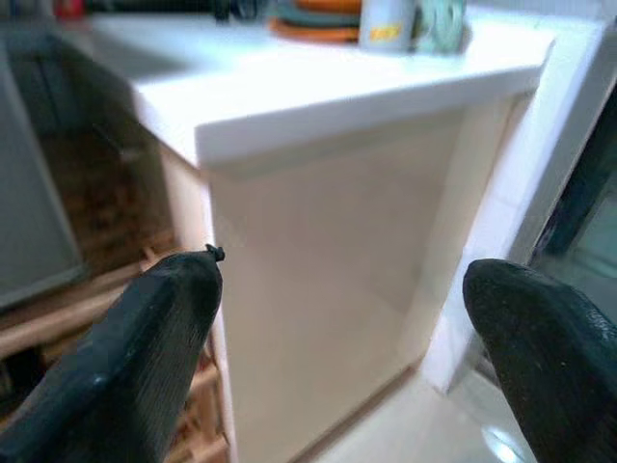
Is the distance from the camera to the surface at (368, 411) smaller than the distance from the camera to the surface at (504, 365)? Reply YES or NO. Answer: NO
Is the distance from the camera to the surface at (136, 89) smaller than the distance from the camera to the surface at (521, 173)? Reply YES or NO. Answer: YES
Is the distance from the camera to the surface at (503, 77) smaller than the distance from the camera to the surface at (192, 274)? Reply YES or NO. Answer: NO
